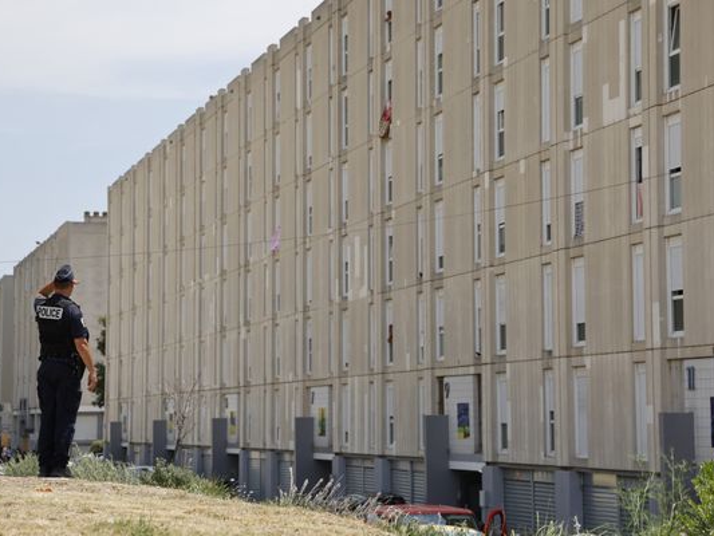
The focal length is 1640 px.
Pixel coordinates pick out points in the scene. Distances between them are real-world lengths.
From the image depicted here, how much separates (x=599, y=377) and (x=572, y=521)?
10.6 ft

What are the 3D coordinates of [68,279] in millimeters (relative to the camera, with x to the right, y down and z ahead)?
(-3380, 134, 19232)

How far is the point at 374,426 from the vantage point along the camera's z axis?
165 ft

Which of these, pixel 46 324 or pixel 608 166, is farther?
pixel 608 166

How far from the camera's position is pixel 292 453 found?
58.6m

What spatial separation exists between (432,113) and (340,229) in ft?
30.2

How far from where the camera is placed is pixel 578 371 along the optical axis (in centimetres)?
3712

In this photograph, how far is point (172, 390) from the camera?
73919mm

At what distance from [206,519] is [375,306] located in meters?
35.2

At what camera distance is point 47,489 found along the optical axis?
17031mm

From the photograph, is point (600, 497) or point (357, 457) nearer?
point (600, 497)

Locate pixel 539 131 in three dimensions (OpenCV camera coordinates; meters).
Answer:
(4.29, -3.20, 38.73)

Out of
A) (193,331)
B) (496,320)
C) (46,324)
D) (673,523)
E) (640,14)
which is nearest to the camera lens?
(673,523)

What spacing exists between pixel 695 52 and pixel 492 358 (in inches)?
464

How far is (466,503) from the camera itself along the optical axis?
146 ft

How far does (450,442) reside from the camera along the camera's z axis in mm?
44591

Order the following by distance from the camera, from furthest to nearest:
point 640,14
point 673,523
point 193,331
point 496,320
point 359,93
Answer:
point 193,331, point 359,93, point 496,320, point 640,14, point 673,523

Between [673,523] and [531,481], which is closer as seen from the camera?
[673,523]

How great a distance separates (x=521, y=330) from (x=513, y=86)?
599cm

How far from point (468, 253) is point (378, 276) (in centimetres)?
707

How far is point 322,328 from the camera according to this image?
182ft

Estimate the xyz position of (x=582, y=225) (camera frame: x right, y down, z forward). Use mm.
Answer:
(5025, -942, 36709)

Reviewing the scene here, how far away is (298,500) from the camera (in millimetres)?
19697
